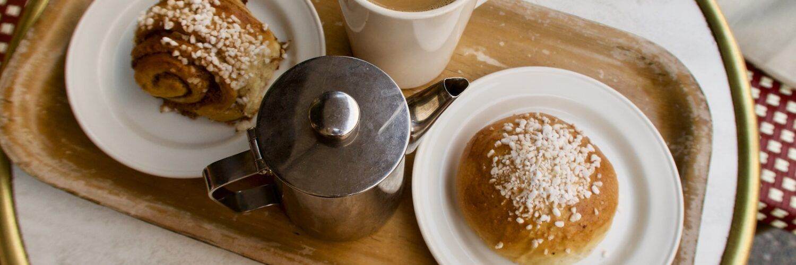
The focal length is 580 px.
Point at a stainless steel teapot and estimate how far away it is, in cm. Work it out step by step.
Pixel: (329, 147)
Opposite edges: (217, 201), (466, 79)
Span in pixels = sqrt((466 - 217)**2 + (201 - 79)**2) = 277 px
Real span ~ 15.9 cm
Distance from the camera = focal length * real span / span in pixels = 580 * 15.9 / 277 = 33.3 cm
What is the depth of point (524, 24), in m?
0.516
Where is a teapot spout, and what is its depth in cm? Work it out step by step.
Pixel: (431, 106)
Opposite edges: (406, 153), (455, 77)
Span in pixels = sqrt((455 - 406)**2 + (153 - 77)**2) = 90 px
Real span ~ 5.6 cm
Distance from the camera = focal length * real span / span in pixels = 580 * 5.6 / 90 = 36.1 cm
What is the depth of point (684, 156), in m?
0.482
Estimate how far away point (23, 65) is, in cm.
46.1
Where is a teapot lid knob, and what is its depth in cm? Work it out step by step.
Pixel: (334, 114)
Opposite edges: (310, 111), (358, 118)
Span in pixels = sqrt((358 - 310)**2 + (118 - 111)**2) = 49 px
Real span ~ 2.6 cm
Distance from the camera = focal length * real span / span in pixels = 580 * 2.6 / 49 = 30.8 cm
